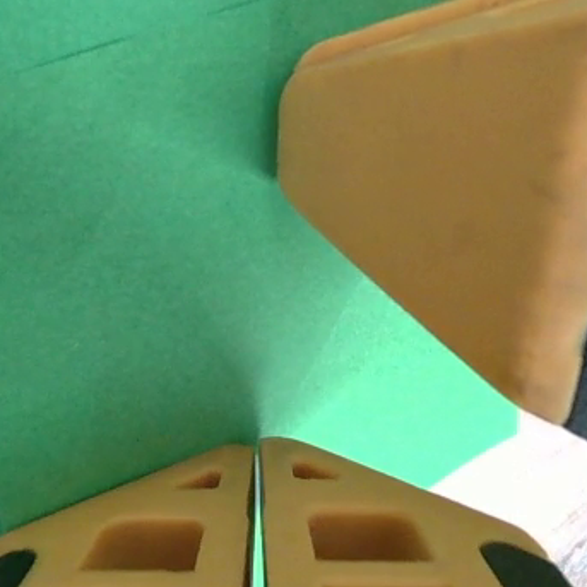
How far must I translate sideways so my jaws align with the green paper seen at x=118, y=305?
Left 0.015 metres
